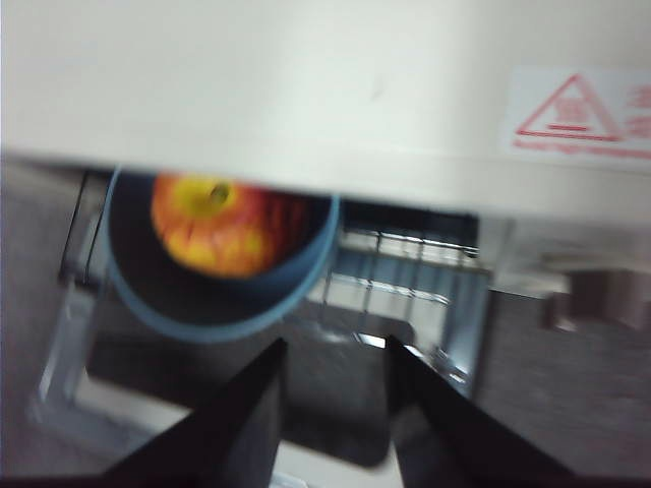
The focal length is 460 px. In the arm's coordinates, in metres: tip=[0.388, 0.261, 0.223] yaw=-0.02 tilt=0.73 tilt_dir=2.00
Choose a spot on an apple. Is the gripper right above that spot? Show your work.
Apple: at (219, 225)
Spot straight below the gripper: (438, 364)
Gap right in the picture: about -0.073 m
Gap up in the picture: about 0.057 m
Picture right, in the arm's axes = (cos(yaw), sin(yaw)) = (cos(-0.02), sin(-0.02)) = (1.000, -0.020)
Picture up, in the arm's axes = (-sin(yaw), cos(yaw)) = (0.020, 1.000)
Move = gap right * picture right + gap up * picture up = -0.073 * (1.000, -0.020) + 0.057 * (0.020, 1.000) = (-0.072, 0.058) m
Goal = tip + move = (0.388, 0.261) + (-0.072, 0.058) = (0.316, 0.319) m
Distance to move = sqrt((-0.072)^2 + 0.058^2) = 0.092 m
Lined up (within 0.02 m)? 0.092 >= 0.02, so no
